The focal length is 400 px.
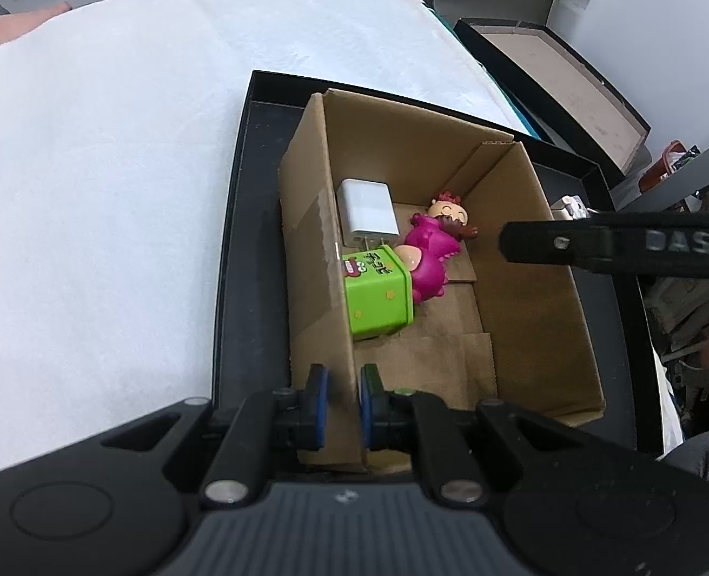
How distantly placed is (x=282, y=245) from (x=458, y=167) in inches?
5.62

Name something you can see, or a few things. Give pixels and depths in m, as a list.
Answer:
- green box (379, 296): 0.223 m
- white charger (367, 212): 0.276 m
- white bed (79, 161): 0.245 m
- open cardboard box (534, 323): 0.253 m

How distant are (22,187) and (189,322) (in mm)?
178

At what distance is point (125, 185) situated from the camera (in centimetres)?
25.3

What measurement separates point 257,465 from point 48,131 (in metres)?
0.335

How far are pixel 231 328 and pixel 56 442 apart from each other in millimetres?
138

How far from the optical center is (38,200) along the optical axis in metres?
0.224

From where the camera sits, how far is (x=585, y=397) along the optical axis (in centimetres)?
20.2

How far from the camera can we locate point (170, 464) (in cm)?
6.4

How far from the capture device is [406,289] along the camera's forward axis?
8.97 inches

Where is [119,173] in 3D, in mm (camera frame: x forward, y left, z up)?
(254, 175, 85)

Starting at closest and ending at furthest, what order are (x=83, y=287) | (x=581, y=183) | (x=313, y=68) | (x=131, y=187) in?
(x=83, y=287), (x=131, y=187), (x=313, y=68), (x=581, y=183)

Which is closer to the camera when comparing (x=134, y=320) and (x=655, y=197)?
(x=134, y=320)

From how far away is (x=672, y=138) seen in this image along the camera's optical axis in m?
0.650

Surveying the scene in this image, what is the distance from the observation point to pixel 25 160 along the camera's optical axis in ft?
0.748

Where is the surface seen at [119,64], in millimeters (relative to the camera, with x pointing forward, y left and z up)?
(288, 221, 210)

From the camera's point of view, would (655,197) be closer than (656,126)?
Yes

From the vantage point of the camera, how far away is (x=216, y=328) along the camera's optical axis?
20.8 centimetres
